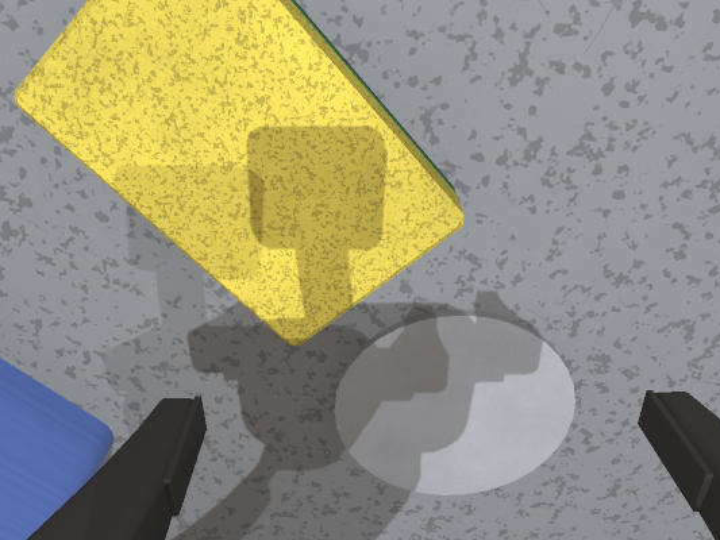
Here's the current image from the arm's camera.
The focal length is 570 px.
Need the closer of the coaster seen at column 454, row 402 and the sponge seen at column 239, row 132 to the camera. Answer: The nearer one is the sponge.
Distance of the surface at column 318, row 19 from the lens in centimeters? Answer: I'd estimate 16.1 cm.
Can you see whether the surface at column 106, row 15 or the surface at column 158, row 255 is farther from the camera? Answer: The farther one is the surface at column 158, row 255.
